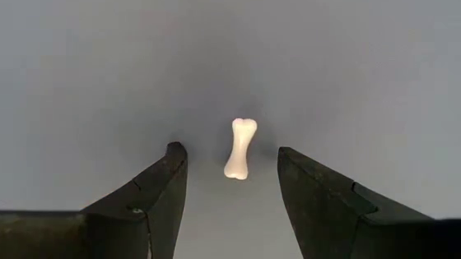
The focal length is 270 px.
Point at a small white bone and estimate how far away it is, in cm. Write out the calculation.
Position in the image: (239, 150)
Edges: (235, 179), (246, 118)
Apparent size = sqrt((246 - 235)**2 + (179 - 118)**2) = 62 px
Physical size ~ 2.6 cm
Distance = focal length * physical size / apparent size = 270 * 2.6 / 62 = 11.3 cm
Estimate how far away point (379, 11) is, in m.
0.10
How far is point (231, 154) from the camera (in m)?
0.11
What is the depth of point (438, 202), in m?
0.14
